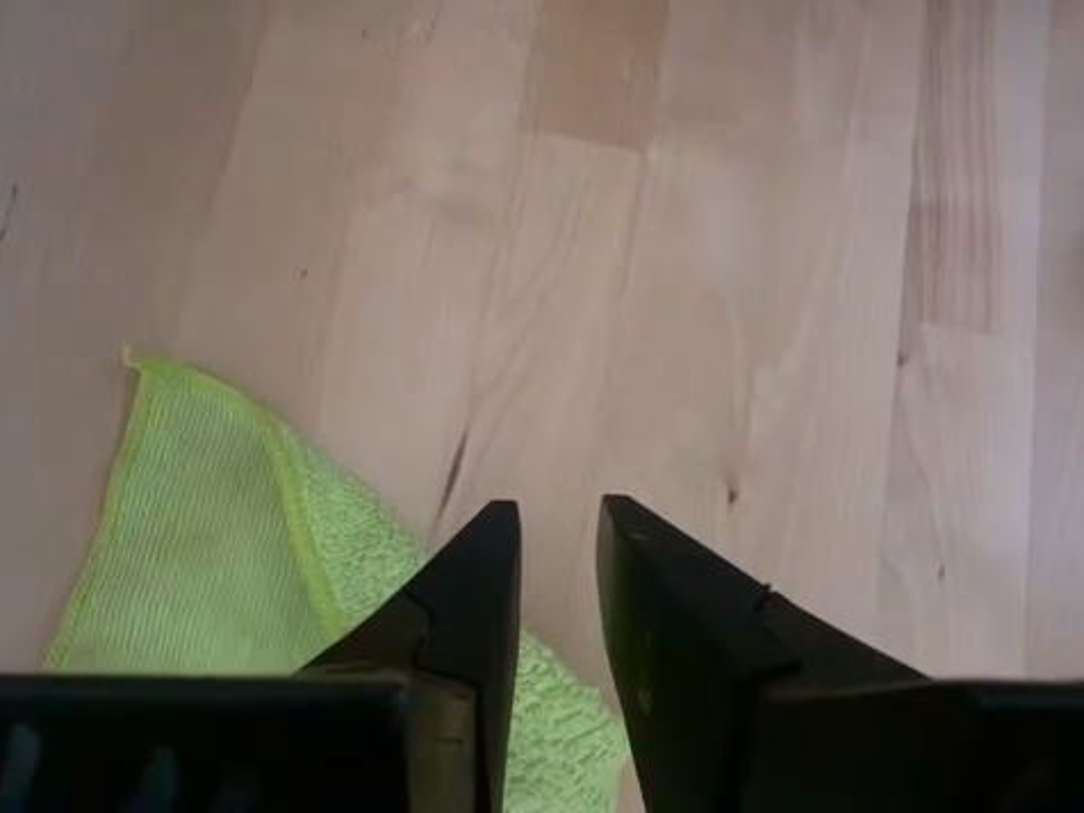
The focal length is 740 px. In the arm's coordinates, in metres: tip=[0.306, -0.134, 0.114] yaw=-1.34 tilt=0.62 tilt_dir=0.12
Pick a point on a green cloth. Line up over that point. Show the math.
Green cloth: pixel (251, 554)
Spot straight below the gripper: (484, 575)
Error right in the picture ≈ -0.070 m
Error up in the picture ≈ 0.005 m
Picture right, in the arm's axes = (cos(yaw), sin(yaw)) = (cos(-1.34), sin(-1.34)) = (0.229, -0.973)
Picture up, in the arm's axes = (-sin(yaw), cos(yaw)) = (0.973, 0.229)
Move = error right · picture right + error up · picture up = -0.070 · (0.229, -0.973) + 0.005 · (0.973, 0.229) = (-0.011, 0.069) m
New position = tip + move = (0.306, -0.134) + (-0.011, 0.069) = (0.295, -0.065) m
Length of the move = √((-0.011)² + 0.069²) = 0.070 m
Lined up to begin with (within 0.02 m)? 0.070 ≥ 0.02, so no
